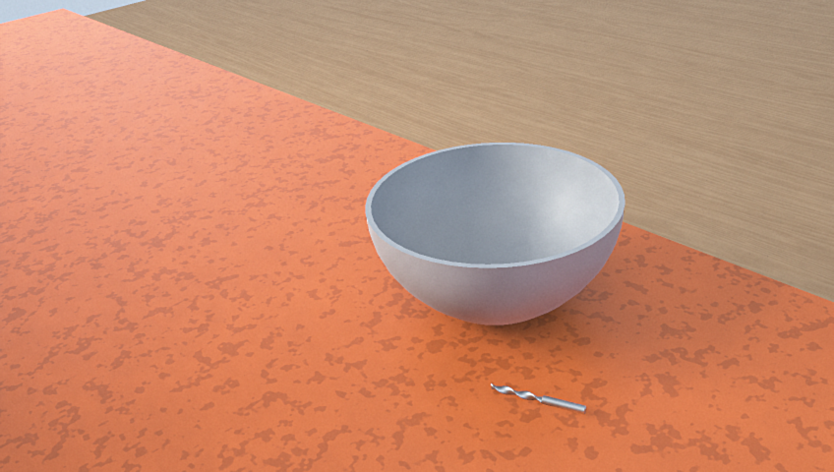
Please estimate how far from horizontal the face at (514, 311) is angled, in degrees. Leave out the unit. 59
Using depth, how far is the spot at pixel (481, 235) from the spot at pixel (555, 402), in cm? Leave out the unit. 17.6
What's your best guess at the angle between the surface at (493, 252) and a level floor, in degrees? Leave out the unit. 38
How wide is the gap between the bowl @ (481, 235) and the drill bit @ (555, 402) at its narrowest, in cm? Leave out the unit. 4.1
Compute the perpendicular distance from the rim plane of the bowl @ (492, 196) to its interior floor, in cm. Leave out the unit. 8.2
